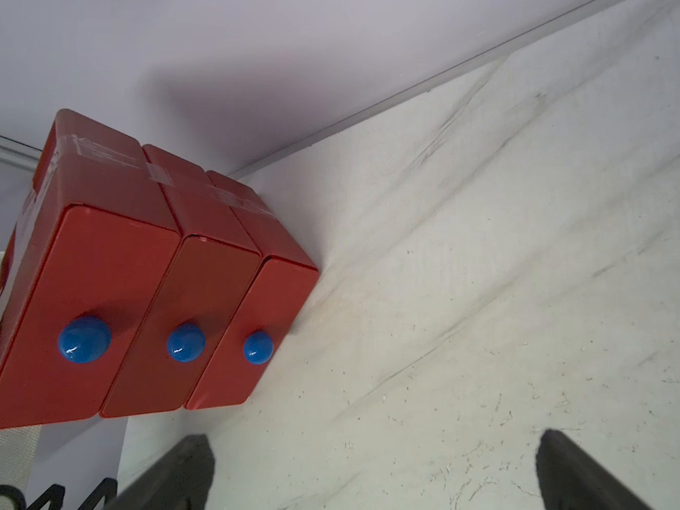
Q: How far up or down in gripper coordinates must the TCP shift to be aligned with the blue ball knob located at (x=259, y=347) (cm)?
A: down 15.3
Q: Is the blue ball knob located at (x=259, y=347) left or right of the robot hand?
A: left
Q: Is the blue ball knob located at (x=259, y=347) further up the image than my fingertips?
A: yes
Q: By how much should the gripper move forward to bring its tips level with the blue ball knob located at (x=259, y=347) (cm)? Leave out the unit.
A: 21.7
